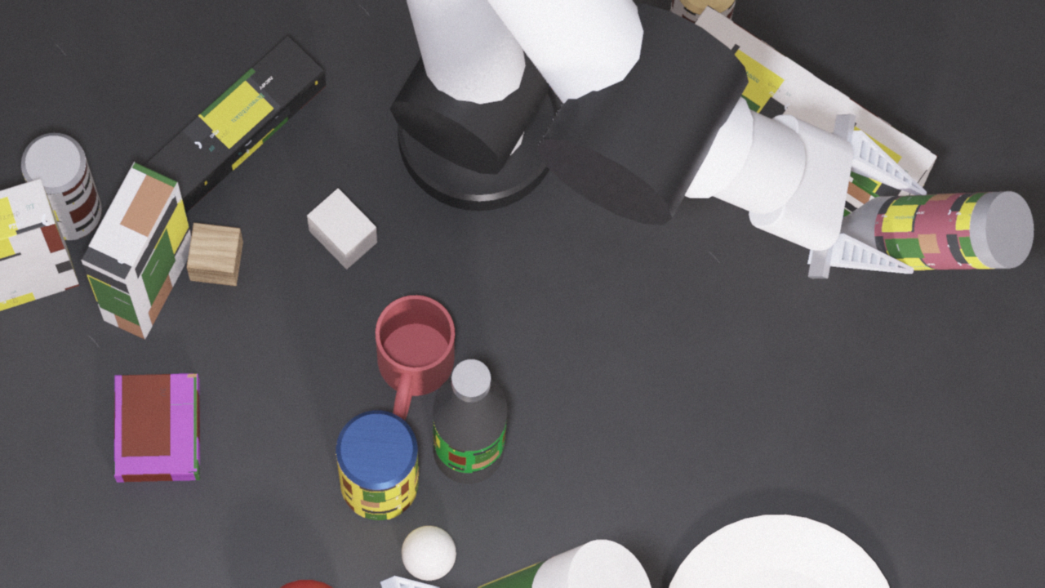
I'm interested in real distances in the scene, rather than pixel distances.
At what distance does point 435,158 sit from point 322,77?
0.12 meters

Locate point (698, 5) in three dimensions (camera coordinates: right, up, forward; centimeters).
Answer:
(14.8, 24.3, 257.4)

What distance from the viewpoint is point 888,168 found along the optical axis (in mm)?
2316

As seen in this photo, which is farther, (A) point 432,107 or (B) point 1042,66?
(B) point 1042,66

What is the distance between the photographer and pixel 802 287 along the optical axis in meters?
2.65

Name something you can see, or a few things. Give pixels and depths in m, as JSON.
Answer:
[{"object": "ball", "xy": [429, 553], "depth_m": 2.524}, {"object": "mug", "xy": [415, 348], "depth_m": 2.617}]

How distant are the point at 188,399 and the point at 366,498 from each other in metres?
0.19

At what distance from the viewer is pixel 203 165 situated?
2621 mm

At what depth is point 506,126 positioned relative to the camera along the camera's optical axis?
250.5cm

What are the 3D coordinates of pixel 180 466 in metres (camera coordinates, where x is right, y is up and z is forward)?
(-0.286, -0.144, 2.560)

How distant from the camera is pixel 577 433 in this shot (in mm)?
2603

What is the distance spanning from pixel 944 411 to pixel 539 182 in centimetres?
40.0

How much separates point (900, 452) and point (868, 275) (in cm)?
15.8

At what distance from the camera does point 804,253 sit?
8.709 feet

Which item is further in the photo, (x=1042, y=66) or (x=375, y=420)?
(x=1042, y=66)

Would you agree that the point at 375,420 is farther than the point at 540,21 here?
Yes

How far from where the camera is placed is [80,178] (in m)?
2.52

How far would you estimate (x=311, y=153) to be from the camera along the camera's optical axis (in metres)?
2.67
